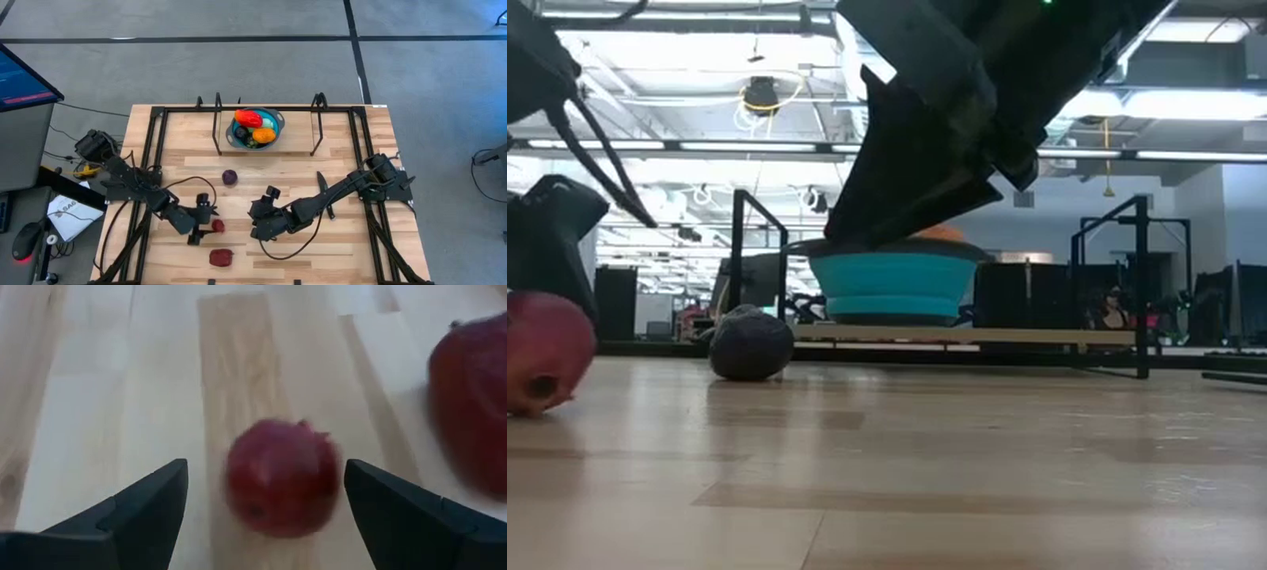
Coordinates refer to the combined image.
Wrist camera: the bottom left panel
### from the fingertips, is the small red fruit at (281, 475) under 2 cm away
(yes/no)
Yes.

